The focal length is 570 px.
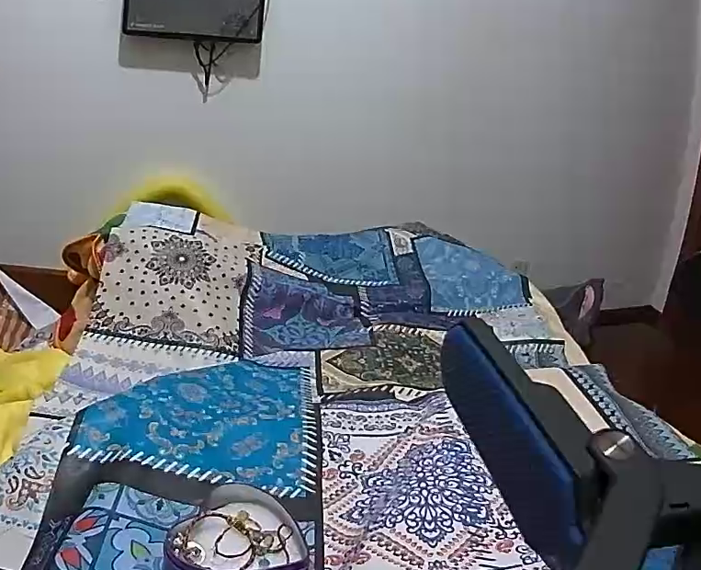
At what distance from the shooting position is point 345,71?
1.614m

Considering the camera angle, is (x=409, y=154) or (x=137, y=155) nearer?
(x=137, y=155)

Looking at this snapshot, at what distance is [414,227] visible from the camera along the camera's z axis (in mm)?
1171

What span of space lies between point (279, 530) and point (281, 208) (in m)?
1.417

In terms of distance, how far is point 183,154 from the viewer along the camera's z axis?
5.219 ft

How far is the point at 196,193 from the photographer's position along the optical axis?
1.632m

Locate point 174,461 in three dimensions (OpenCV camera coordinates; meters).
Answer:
(-0.142, 0.158, 0.458)

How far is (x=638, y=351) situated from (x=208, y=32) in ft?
6.761

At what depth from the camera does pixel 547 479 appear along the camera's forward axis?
87mm

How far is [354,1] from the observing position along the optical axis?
1.535 metres

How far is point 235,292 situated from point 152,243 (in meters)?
0.149

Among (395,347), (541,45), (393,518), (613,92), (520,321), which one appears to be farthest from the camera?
(613,92)

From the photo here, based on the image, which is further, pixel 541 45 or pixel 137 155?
pixel 541 45

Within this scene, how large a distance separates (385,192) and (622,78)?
105.4 cm

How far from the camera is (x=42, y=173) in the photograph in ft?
4.899

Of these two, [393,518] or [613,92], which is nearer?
[393,518]

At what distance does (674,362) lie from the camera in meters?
2.104

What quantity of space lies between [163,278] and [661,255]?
7.403 feet

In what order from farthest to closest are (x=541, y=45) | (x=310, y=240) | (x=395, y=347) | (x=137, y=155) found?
(x=541, y=45), (x=137, y=155), (x=310, y=240), (x=395, y=347)

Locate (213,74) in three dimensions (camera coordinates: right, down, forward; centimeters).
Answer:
(-38.6, -60.8, 151.7)

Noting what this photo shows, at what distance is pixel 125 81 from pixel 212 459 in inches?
52.41

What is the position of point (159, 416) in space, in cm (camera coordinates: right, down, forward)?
(-17.1, 12.8, 50.1)

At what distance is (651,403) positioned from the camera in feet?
6.096
